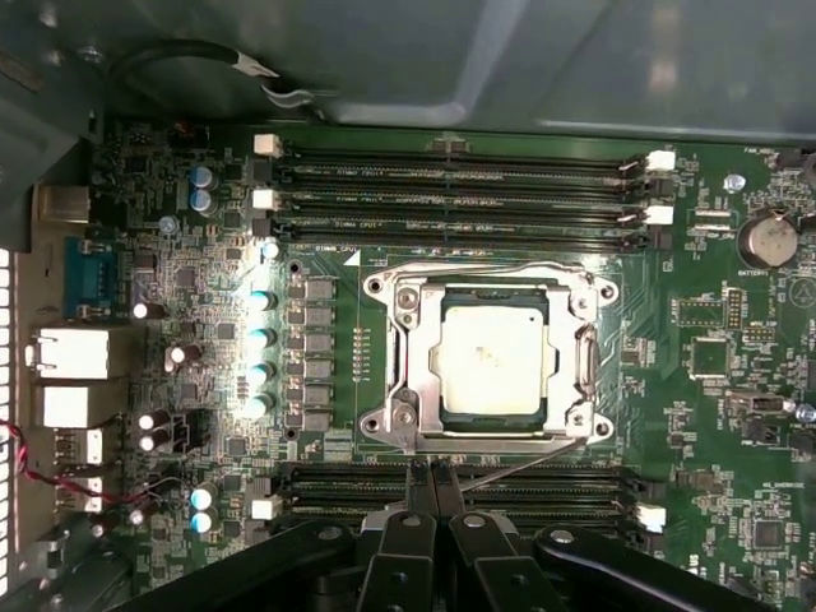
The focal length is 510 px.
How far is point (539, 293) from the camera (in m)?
0.20
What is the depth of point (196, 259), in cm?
20.3
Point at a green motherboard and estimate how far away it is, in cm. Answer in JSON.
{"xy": [727, 422], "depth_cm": 21.2}
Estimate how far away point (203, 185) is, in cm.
19.4
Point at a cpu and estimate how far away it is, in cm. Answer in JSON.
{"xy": [494, 361], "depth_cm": 20.0}
